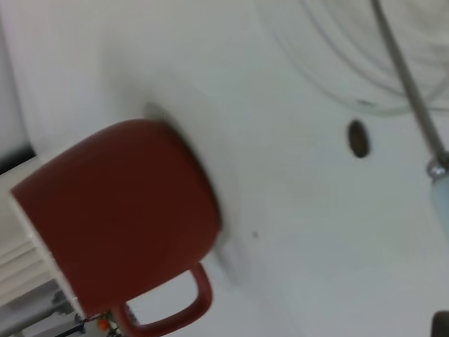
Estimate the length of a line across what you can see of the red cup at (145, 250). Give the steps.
Real span ≈ 12.6 cm
Endpoints: (80, 141), (189, 324)
Span in the image = √((189 − 80)² + (324 − 141)²) = 213 px
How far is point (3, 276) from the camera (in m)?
0.966
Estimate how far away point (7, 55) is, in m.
0.732
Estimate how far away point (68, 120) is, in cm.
58.4
